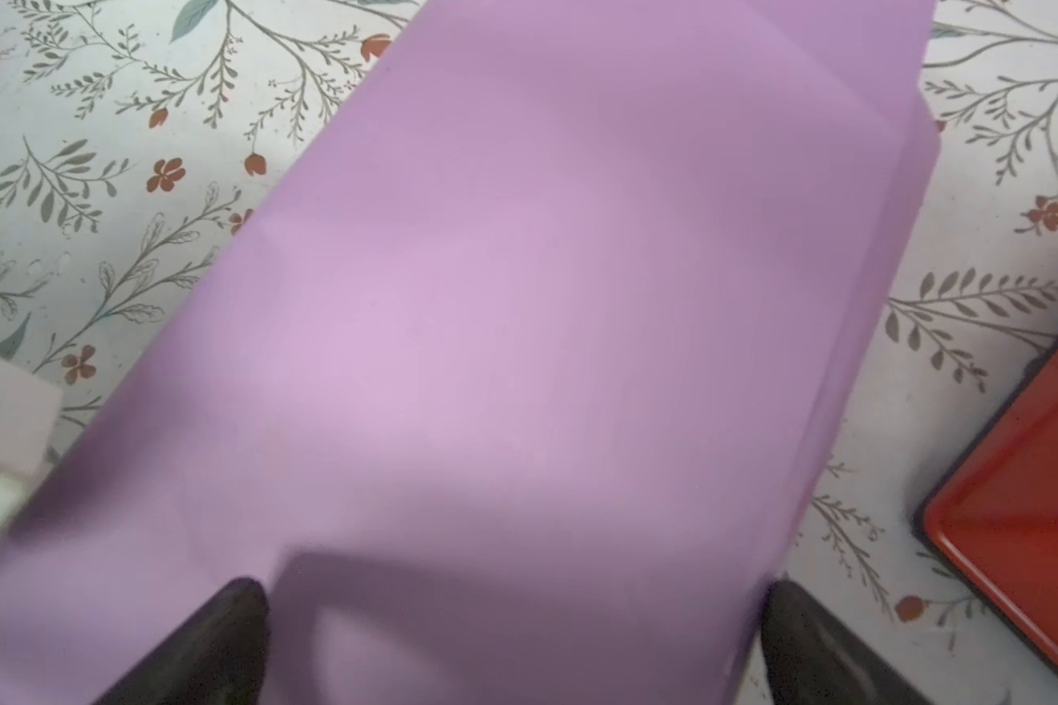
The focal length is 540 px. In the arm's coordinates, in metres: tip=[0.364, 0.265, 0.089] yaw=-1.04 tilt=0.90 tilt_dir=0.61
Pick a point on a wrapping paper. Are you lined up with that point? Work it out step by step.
Wrapping paper: at (480, 410)
Spot straight below the gripper: (517, 615)
Gap right in the picture ≈ -0.007 m
Gap up in the picture ≈ 0.032 m
Picture right, in the arm's axes = (cos(yaw), sin(yaw)) = (cos(-1.04), sin(-1.04)) = (0.506, -0.862)
Picture up, in the arm's axes = (-sin(yaw), cos(yaw)) = (0.862, 0.506)
Move = gap right × picture right + gap up × picture up = -0.007 × (0.506, -0.862) + 0.032 × (0.862, 0.506) = (0.024, 0.022) m
Target = tip + move = (0.364, 0.265) + (0.024, 0.022) = (0.388, 0.287) m
Distance to move = √(0.024² + 0.022²) = 0.033 m
Lined up (within 0.02 m)? 0.033 ≥ 0.02, so no
